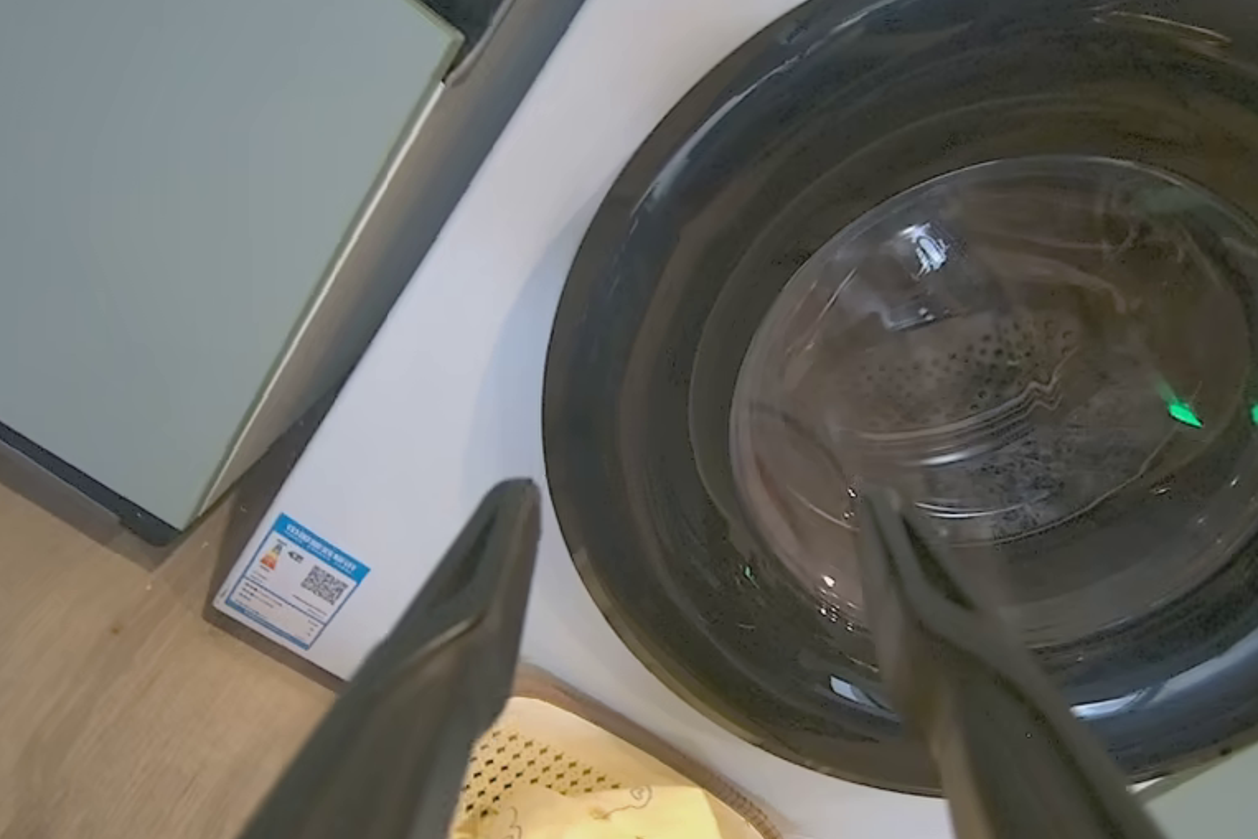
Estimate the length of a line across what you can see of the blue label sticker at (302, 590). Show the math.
True span ≈ 6.9 cm
Opposite edges: (250, 557), (337, 612)
Span in pixels = sqrt((337 - 250)^2 + (612 - 557)^2) = 103 px
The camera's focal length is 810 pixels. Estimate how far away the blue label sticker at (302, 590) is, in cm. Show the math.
Distance from the camera = focal length * true span / span in pixels = 810 * 6.9 / 103 = 54.3 cm
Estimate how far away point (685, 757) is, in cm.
59.0
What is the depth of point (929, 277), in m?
0.414
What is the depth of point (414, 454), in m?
0.484
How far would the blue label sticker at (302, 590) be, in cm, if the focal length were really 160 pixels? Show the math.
Distance from the camera = focal length * true span / span in pixels = 160 * 6.9 / 103 = 10.7 cm
